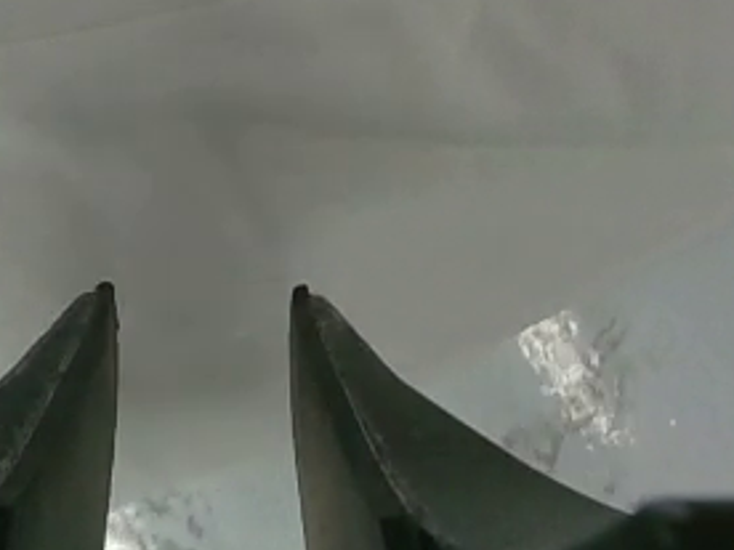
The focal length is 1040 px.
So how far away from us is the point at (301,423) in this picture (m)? The point at (301,423) lies at roughly 0.137 metres from the camera.
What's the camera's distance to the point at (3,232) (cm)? The distance from the camera to the point at (3,232) is 16.9 centimetres.
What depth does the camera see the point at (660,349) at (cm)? The range from the camera to the point at (660,349) is 18.5 centimetres.
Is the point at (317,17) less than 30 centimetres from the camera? yes
